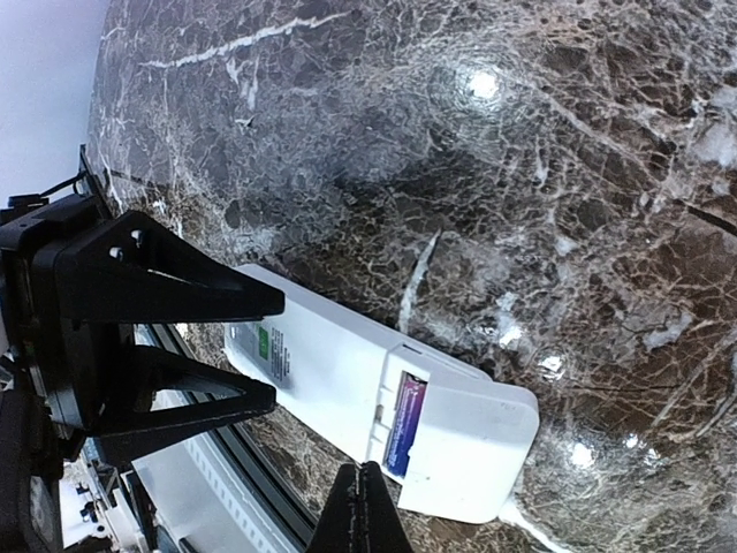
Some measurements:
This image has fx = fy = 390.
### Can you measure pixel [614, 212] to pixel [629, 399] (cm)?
Approximately 5.2 centimeters.

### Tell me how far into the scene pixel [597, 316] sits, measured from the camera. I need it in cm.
Approximately 9.4 centimeters.

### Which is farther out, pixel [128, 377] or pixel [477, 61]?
Pixel [128, 377].

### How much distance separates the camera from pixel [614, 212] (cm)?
Approximately 8.7 centimeters.

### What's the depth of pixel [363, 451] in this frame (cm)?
Approximately 14.1 centimeters.

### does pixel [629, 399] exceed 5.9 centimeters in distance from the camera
Yes.

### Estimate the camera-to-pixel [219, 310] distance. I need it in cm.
Approximately 12.7 centimeters.

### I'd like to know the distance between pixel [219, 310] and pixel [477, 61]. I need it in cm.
Approximately 11.5 centimeters.

